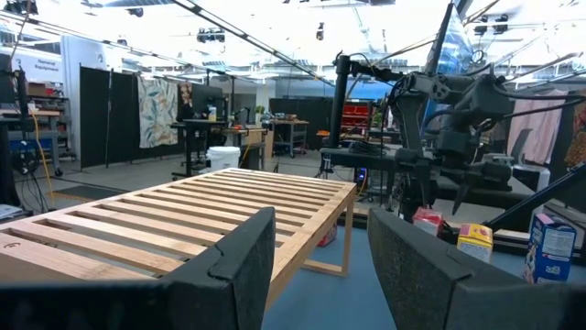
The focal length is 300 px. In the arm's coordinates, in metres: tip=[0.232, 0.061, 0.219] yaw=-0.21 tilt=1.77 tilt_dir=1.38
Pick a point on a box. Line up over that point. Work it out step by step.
Box: pixel (474, 237)
Spot straight below the gripper: below the image
Error right in the image: about 0.241 m
Error up in the image: about 0.284 m
Image right, in the arm's axes = (cos(yaw), sin(yaw)) = (cos(-0.21), sin(-0.21)) = (0.978, -0.208)
Image up, in the arm's axes = (-sin(yaw), cos(yaw)) = (0.208, 0.978)
Move = error right * image right + error up * image up = 0.241 * (0.978, -0.208) + 0.284 * (0.208, 0.978) = (0.295, 0.228) m
New position = tip + move = (0.232, 0.061) + (0.295, 0.228) = (0.527, 0.289) m
Length of the move = sqrt(0.295^2 + 0.228^2) = 0.373 m
Lined up before the move (within 0.02 m)? 0.373 >= 0.02, so no
